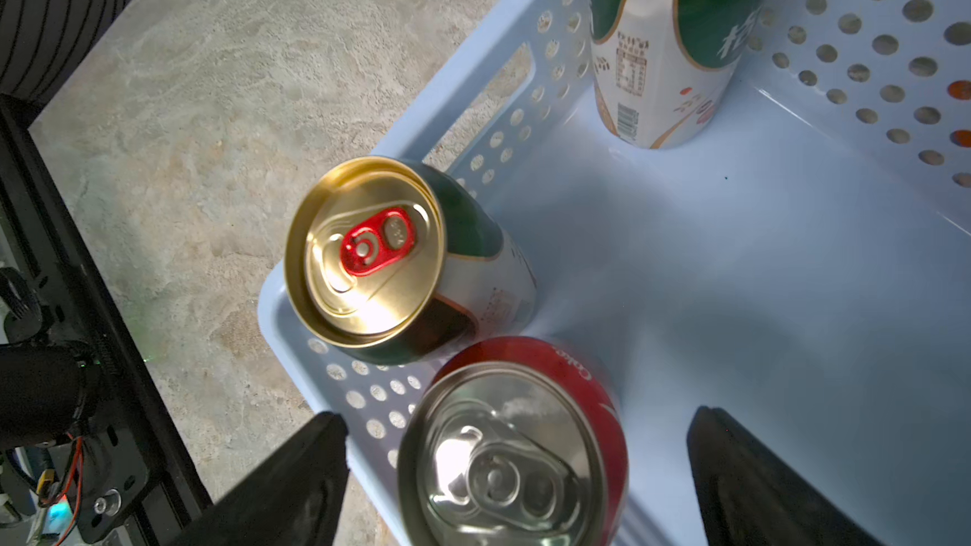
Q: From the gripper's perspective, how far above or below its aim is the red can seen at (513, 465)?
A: 0.6 centimeters up
